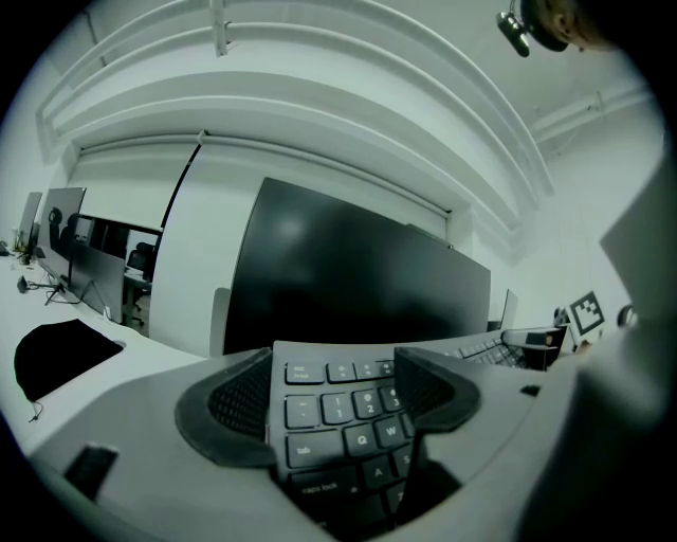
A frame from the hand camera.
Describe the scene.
A fisheye view shows a gripper's two dark fingers over a keyboard with black keys, with a large dark monitor behind it. A black pouch-like item lies on the white desk to the left, and more screens and an office chair are visible further back. The room has pale walls and white pipes or beams overhead.

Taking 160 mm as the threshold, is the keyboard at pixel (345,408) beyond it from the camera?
No

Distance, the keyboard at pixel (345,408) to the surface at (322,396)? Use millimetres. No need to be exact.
13 mm

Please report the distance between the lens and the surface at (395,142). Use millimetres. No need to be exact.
749 mm

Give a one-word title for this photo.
Workstation

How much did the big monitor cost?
Can't tell from the photo.

